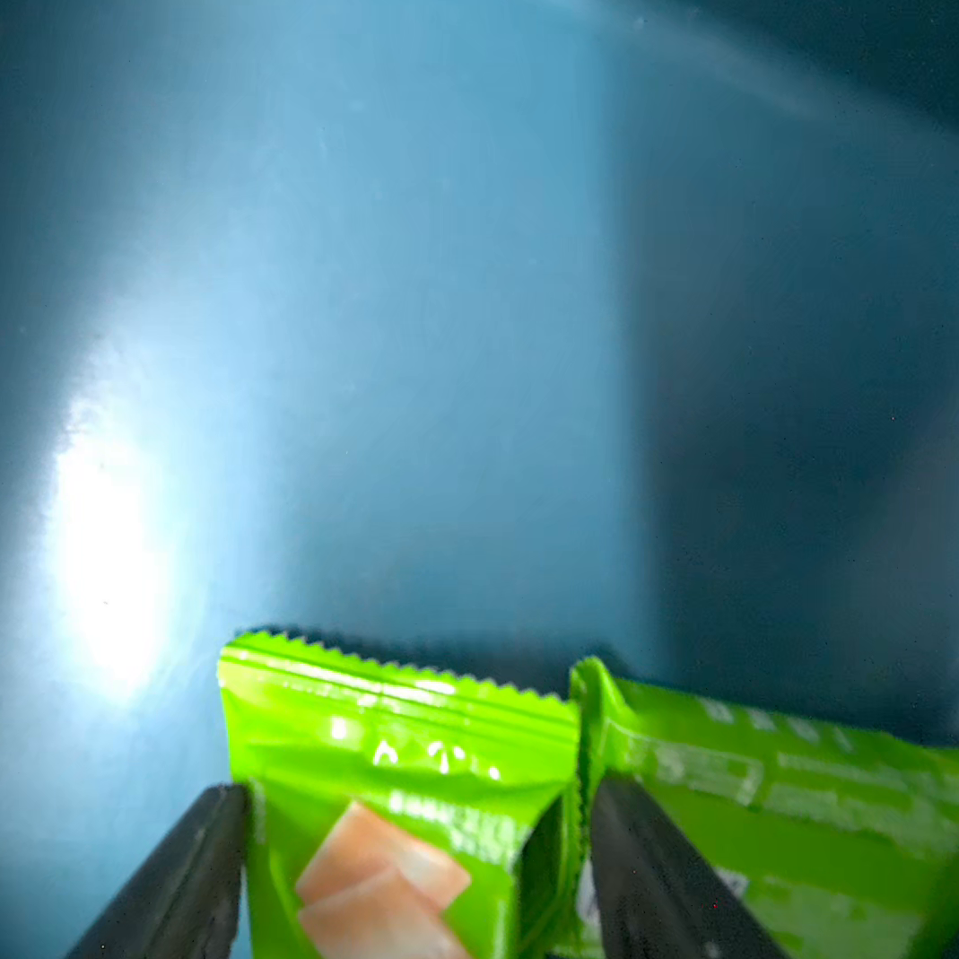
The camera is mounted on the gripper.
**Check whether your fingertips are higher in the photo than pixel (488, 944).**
Yes.

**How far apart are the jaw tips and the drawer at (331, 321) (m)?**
The fingertips are 0.074 m from the drawer at (331, 321).

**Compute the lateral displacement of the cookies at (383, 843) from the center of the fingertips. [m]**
About 0.004 m to the left.

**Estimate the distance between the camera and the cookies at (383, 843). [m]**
It's about 0.087 m away.

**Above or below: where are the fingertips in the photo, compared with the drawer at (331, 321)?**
In the photo, the fingertips are below the drawer at (331, 321).

